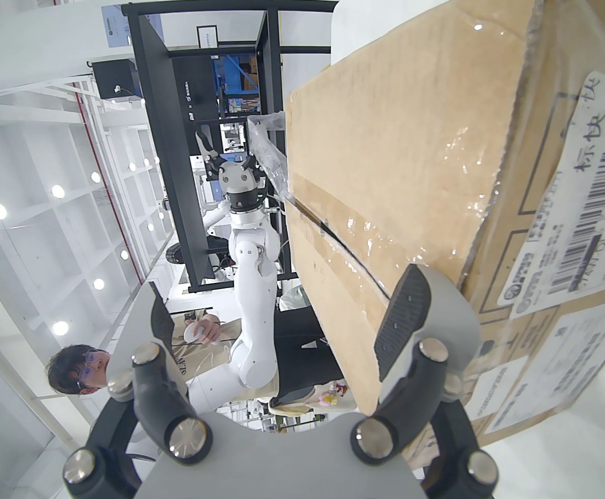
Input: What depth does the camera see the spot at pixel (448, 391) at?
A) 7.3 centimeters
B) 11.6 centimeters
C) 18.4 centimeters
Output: A)
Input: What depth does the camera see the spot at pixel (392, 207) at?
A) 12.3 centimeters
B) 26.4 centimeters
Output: A)
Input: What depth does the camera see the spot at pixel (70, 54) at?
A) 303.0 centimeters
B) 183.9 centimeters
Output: A)
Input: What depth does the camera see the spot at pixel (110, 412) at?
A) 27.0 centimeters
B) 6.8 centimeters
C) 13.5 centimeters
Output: B)
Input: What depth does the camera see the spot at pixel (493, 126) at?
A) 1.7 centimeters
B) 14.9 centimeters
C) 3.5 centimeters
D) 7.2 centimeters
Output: D)
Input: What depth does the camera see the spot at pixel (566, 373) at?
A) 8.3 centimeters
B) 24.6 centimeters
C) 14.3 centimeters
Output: C)
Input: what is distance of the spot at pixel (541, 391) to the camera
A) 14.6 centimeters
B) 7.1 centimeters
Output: A)
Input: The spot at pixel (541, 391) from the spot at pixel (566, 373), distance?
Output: 1.9 centimeters
